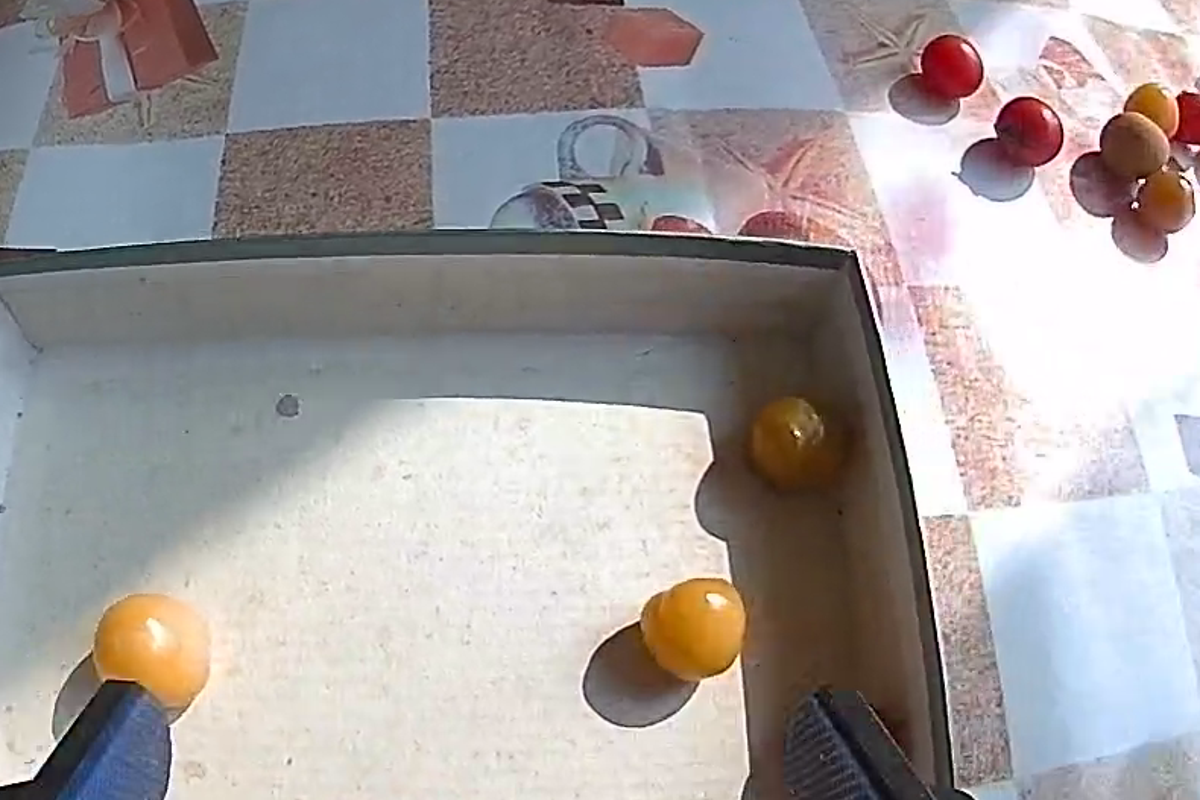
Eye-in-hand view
Query: If the brown fruit at column 1130, row 140 and the orange-yellow tomato at column 691, row 626 were packed in a box in reverse order from how the photo shows them, which side would the orange-yellow tomato at column 691, row 626 be on, right or left?
Result: Right
Query: Would the brown fruit at column 1130, row 140 be cut away before the middle if you cropped the photo bit by bit from its right side?
Result: Yes
